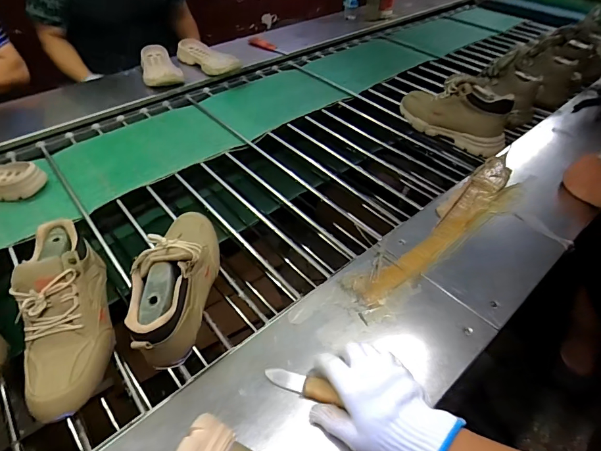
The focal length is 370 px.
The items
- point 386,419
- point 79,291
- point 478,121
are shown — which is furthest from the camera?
point 478,121

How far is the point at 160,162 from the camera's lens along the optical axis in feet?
2.943

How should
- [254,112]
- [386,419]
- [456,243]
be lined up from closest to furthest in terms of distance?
[386,419]
[456,243]
[254,112]

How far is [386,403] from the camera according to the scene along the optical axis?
409 mm

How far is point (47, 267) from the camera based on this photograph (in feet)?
1.699

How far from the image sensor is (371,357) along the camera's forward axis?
454mm

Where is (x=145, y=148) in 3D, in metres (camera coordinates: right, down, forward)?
(-0.392, -0.194, 0.939)

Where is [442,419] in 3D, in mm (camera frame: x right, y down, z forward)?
(151, 207, 396)

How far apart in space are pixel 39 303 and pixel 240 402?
303mm

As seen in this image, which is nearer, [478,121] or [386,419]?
[386,419]

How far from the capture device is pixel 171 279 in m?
0.524

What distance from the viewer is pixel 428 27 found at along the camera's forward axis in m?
1.540

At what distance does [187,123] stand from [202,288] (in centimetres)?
62.1

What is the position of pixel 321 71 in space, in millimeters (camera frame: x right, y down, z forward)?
(72, -531, 1284)

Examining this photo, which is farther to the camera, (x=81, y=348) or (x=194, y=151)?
(x=194, y=151)

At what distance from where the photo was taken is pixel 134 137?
3.220 ft

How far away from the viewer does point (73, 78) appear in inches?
48.24

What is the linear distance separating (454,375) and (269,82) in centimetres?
102.7

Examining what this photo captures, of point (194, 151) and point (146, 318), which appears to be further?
point (194, 151)

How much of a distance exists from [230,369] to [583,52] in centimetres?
127.5

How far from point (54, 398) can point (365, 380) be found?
0.385m

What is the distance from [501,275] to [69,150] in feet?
3.282

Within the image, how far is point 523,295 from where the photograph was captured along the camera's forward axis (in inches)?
23.26
